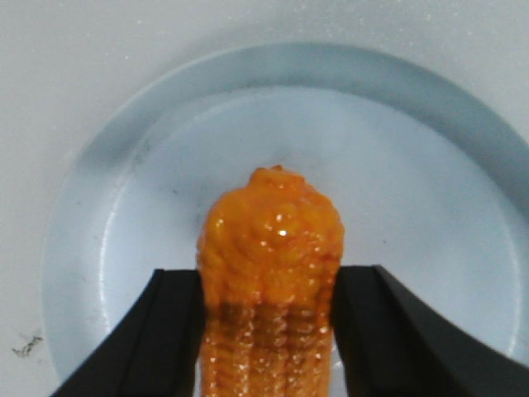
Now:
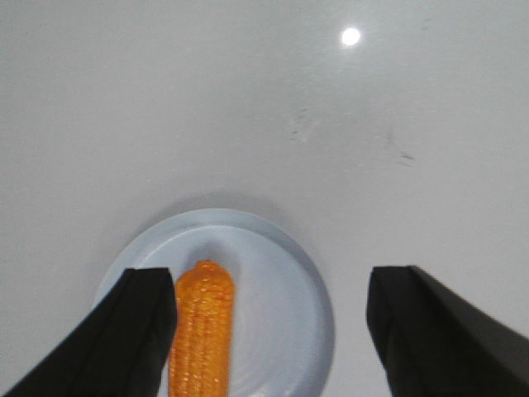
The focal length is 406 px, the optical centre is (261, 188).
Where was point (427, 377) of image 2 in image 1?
on the gripper
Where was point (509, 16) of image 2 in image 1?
out of view
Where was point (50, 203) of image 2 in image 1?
out of view
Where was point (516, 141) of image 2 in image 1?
out of view
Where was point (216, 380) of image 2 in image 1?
out of view
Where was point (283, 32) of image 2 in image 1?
out of view
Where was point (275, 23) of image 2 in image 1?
out of view
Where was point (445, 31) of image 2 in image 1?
out of view
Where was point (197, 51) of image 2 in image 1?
out of view
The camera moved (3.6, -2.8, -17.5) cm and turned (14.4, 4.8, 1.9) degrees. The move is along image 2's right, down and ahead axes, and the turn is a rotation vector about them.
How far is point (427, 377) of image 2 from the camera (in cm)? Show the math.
Same point in image 1: it moves with the camera, so can't triangulate
Depth by eye ≈ 7.5 cm
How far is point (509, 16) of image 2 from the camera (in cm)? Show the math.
Same point in image 1: out of view, so can't triangulate
Depth by eye ≈ 32.6 cm
